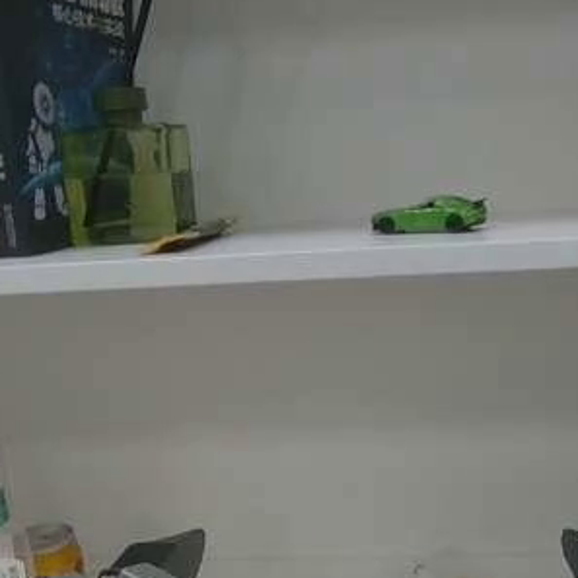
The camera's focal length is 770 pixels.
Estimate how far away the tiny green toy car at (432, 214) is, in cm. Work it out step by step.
True span ≈ 7.9 cm
Endpoints: (374, 217), (487, 213)
Span in pixels = sqrt((487 - 374)^2 + (217 - 213)^2) = 113 px
Distance = focal length * true span / span in pixels = 770 * 7.9 / 113 = 53.8 cm
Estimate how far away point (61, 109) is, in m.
0.58
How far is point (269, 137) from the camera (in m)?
0.69
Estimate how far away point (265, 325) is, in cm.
73.6
